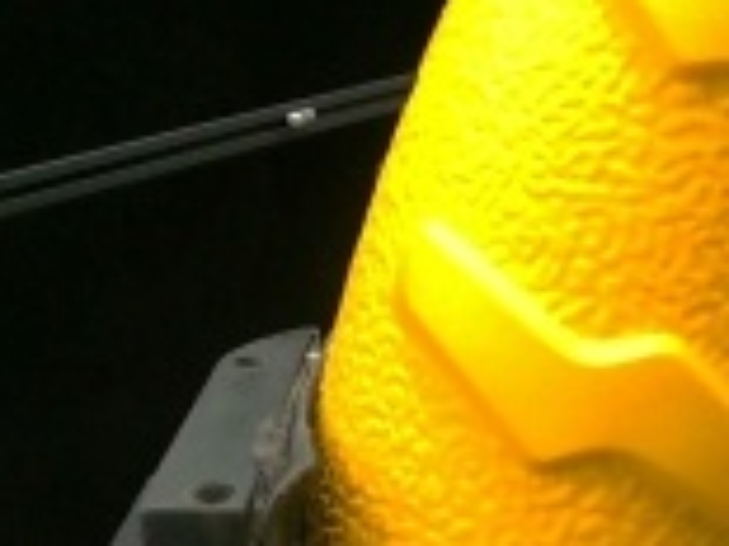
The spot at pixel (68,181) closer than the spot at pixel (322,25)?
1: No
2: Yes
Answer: 2
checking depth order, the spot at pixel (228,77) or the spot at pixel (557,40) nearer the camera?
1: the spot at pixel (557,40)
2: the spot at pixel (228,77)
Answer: 1
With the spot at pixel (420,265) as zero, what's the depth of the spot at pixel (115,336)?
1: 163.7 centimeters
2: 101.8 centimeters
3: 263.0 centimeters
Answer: 2
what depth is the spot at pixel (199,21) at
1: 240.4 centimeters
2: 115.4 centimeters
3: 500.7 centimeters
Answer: 2
